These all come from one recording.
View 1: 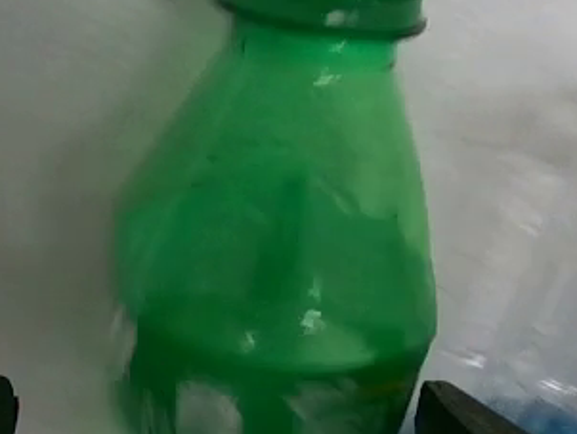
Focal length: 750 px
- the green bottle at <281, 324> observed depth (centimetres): 12
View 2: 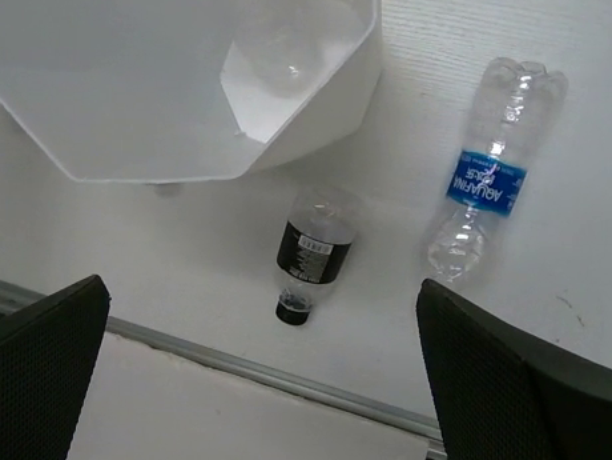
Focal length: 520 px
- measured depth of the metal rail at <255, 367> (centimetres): 55
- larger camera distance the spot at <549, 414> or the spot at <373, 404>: spot at <373, 404>
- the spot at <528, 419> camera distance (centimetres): 8
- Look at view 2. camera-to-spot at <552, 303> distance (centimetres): 47
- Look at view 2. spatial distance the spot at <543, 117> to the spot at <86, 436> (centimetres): 59
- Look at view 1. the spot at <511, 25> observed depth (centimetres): 17
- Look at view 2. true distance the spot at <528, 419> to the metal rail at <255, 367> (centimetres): 49
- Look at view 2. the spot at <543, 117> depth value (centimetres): 46
